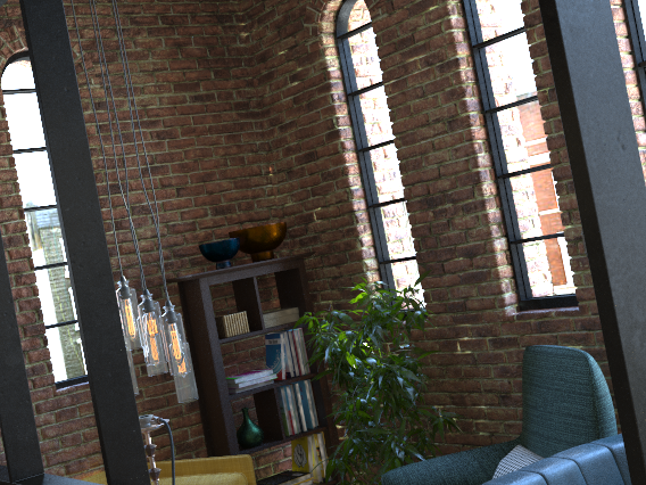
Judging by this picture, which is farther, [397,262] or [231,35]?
[231,35]

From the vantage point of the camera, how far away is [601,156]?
590 mm

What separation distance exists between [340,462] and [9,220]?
79.9 inches

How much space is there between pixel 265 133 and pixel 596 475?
312cm

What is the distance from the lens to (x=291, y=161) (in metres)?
5.78

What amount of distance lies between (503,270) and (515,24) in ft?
3.66

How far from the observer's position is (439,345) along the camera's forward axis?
507 centimetres

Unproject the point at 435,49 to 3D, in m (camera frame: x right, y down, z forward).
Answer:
(0.52, -0.91, 4.79)

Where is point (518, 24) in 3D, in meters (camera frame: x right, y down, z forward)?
(0.87, -0.98, 4.58)

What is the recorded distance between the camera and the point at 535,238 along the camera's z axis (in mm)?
4632

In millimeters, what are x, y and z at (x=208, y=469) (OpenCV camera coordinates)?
(-564, 1122, 4929)

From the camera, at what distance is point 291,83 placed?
568 centimetres

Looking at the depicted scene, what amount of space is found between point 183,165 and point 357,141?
0.98 metres

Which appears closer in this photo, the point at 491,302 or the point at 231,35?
the point at 491,302

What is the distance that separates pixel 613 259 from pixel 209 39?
5.42 m

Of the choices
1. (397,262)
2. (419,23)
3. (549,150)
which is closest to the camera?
(549,150)

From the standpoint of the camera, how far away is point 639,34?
169 inches

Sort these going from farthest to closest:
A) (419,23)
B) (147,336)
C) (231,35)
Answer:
1. (231,35)
2. (419,23)
3. (147,336)

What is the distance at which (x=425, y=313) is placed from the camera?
4.59 meters

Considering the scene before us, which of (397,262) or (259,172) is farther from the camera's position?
(259,172)

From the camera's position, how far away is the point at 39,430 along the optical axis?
4.91 meters

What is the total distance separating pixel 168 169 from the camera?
5536mm

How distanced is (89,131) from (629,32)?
272 cm
